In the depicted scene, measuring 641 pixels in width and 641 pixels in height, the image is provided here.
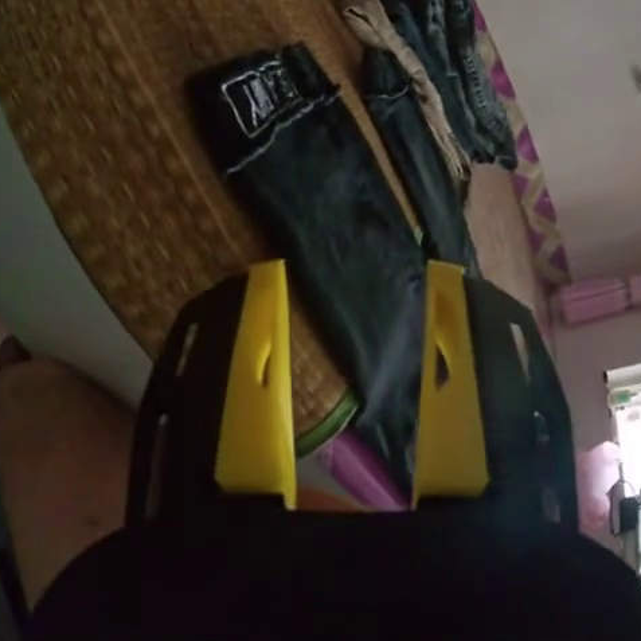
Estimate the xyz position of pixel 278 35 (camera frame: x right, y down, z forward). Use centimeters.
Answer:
(-4.1, -23.4, 25.9)

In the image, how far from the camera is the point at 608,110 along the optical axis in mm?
1544

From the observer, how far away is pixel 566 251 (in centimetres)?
223.0

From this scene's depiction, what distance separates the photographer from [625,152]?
164.9cm

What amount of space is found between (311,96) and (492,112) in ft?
1.554

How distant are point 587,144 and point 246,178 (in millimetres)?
2416

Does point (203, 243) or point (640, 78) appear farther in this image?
point (640, 78)

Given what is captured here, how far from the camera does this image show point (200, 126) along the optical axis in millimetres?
190

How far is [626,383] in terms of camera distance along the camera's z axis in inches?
69.48

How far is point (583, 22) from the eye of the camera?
1.267m

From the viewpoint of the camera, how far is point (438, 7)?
1.260ft

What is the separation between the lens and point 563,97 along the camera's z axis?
63.60 inches

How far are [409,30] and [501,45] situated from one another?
5.984ft

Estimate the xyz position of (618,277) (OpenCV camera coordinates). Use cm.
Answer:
(196.3, -21.6, 201.5)

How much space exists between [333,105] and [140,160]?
184 millimetres

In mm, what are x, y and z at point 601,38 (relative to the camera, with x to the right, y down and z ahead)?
(1485, -1457, 1281)

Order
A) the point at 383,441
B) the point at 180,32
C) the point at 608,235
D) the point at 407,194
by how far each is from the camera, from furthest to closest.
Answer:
the point at 608,235 > the point at 407,194 > the point at 383,441 > the point at 180,32

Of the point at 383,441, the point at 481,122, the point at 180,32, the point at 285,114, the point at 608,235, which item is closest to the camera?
the point at 180,32

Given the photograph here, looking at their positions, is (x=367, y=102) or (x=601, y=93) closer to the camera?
(x=367, y=102)

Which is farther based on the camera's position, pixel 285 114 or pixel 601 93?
pixel 601 93

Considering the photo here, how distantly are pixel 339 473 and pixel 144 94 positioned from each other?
277 mm

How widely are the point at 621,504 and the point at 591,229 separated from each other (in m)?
1.706

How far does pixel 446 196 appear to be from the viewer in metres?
0.537
